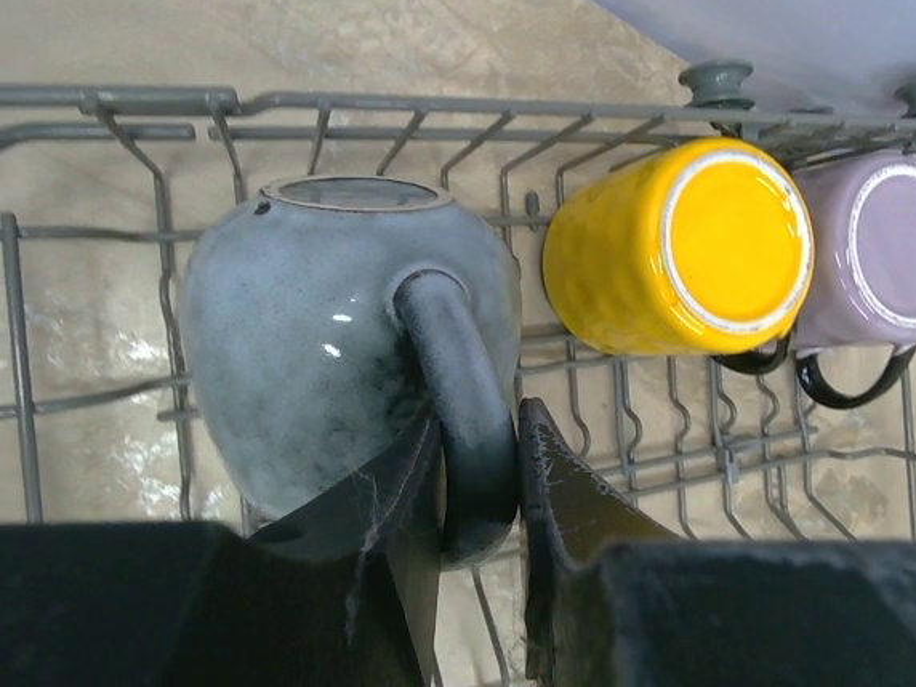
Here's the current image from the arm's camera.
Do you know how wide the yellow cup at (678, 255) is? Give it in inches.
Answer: 3.0
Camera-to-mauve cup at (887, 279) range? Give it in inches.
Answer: 10.2
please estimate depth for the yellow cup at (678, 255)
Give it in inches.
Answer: 8.8
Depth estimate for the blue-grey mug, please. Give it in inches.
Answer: 4.8
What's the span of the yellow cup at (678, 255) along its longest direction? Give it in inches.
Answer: 4.4
